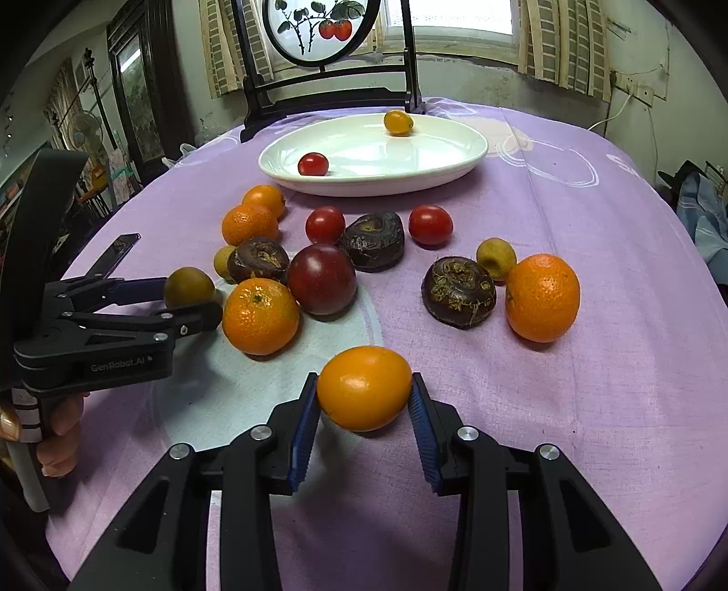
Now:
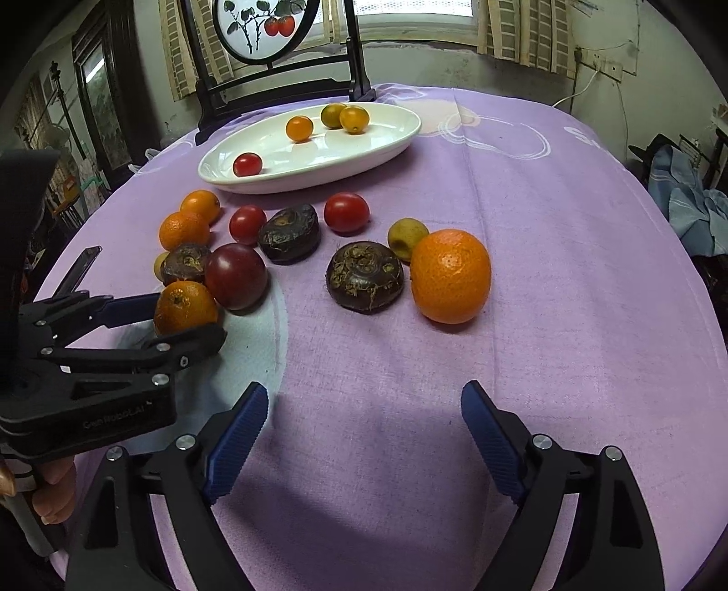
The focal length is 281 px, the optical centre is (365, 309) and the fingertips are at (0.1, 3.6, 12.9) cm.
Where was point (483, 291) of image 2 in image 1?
[574, 313]
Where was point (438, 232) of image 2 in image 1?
[536, 255]
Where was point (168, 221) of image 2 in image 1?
[235, 213]
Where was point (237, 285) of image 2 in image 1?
[328, 289]
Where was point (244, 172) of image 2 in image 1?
[310, 172]
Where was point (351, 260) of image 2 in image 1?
[452, 274]
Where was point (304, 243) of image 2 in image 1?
[393, 252]
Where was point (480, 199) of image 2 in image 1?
[547, 223]
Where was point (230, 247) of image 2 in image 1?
[319, 248]
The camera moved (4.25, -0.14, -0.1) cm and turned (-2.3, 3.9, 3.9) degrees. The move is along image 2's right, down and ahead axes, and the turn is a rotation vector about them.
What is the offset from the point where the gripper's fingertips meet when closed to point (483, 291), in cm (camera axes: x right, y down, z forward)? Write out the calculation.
Same point in image 1: (574, 313)
Lens distortion: too large to triangulate
Depth ~ 11.9 cm
Right of the camera ~ 5.3 cm
Down from the camera ~ -0.9 cm
Offset = (right, down, depth) - fingertips = (5.3, -0.9, 11.9) - (0.1, 3.6, 12.9) = (5.2, -4.5, -1.0) cm
Between the fingers? no
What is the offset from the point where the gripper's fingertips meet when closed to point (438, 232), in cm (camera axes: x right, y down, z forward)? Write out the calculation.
Same point in image 1: (536, 255)
Lens distortion: too large to triangulate
Depth ~ 12.9 cm
Right of the camera ~ 3.6 cm
Down from the camera ~ -3.8 cm
Offset = (right, down, depth) - fingertips = (3.6, -3.8, 12.9) - (0.1, 3.6, 12.9) = (3.5, -7.4, 0.0) cm
Between the fingers? no
